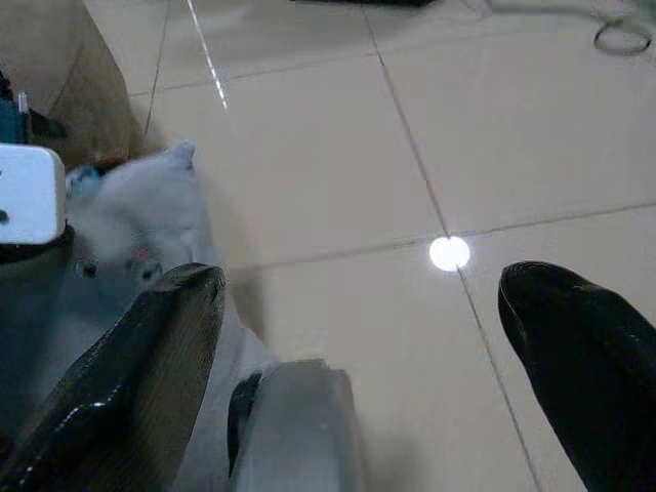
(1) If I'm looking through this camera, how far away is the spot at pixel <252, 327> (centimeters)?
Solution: 64.9 centimeters
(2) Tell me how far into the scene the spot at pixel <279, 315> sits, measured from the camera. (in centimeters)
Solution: 65.9 centimeters
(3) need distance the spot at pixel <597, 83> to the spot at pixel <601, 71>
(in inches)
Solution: 1.7 inches
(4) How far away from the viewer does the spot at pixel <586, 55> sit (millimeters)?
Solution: 940 millimeters
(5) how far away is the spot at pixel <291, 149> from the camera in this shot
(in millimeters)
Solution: 865 millimeters
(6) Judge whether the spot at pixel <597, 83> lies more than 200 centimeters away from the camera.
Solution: no
